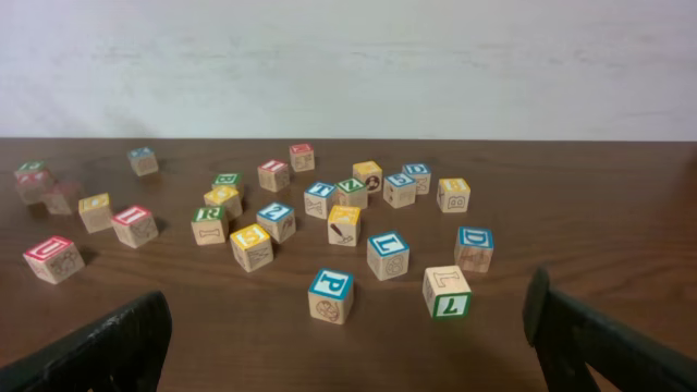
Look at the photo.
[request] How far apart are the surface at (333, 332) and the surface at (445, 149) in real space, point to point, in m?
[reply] 0.393m
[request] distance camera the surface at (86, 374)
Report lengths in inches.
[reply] 2.5in
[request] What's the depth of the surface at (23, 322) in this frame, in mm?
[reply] 300mm
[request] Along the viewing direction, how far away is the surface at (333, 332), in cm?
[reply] 28.7cm
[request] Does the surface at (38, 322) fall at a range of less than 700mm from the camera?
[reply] yes
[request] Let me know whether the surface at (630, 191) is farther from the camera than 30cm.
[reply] yes
